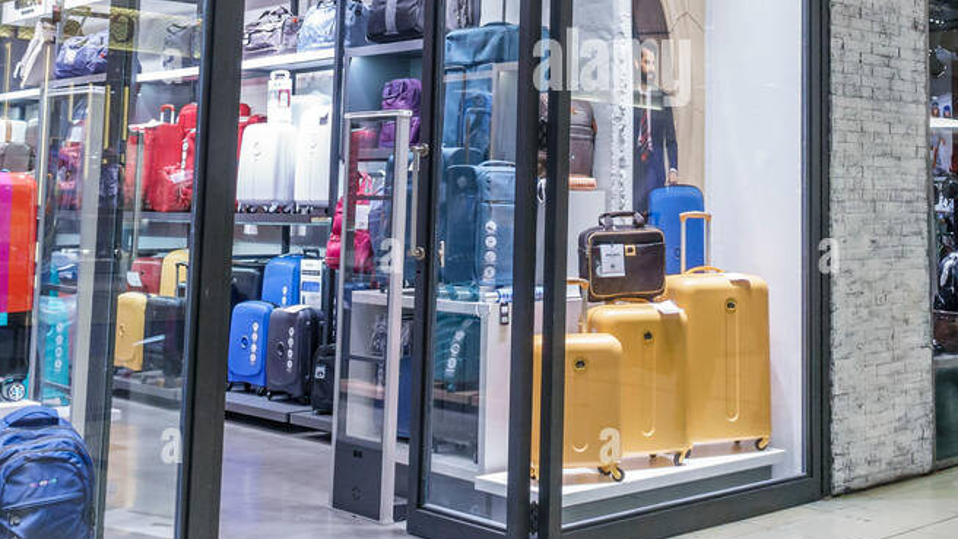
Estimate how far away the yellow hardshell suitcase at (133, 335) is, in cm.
335.7
